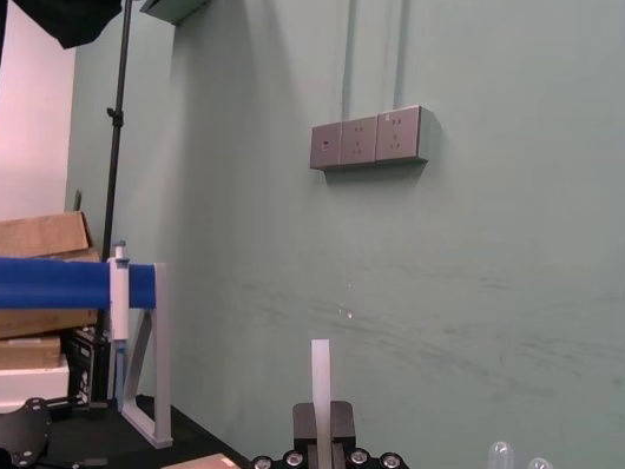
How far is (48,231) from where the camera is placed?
5.507 ft

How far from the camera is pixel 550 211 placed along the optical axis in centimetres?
65.2

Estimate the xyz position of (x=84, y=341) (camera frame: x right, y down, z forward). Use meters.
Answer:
(-0.863, 0.404, 1.700)

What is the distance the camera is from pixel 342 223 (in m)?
0.94

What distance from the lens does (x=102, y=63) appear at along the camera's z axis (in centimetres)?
211.5

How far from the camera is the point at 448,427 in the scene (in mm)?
736

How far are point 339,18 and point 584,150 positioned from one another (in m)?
0.57

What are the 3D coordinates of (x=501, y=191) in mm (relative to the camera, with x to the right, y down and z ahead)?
(281, -64, 703)

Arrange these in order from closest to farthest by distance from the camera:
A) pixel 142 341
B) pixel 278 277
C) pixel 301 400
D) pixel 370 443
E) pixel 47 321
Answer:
pixel 142 341, pixel 370 443, pixel 301 400, pixel 278 277, pixel 47 321

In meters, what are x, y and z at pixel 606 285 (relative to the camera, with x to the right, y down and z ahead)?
(0.371, 0.065, 0.595)

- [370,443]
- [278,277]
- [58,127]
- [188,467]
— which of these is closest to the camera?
[188,467]

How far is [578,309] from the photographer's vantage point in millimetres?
616

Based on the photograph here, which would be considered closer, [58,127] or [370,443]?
[370,443]

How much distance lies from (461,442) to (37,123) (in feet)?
8.08

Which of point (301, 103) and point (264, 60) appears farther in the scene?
point (264, 60)

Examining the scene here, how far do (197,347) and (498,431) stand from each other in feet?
2.90

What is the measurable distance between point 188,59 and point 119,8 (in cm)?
27.5

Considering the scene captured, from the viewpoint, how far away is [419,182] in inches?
31.91

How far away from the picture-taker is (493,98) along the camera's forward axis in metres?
0.72

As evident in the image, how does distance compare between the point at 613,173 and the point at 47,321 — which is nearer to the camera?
the point at 613,173

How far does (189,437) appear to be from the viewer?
0.71 meters

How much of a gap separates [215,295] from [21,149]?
168.3 cm

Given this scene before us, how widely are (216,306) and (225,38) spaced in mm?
752
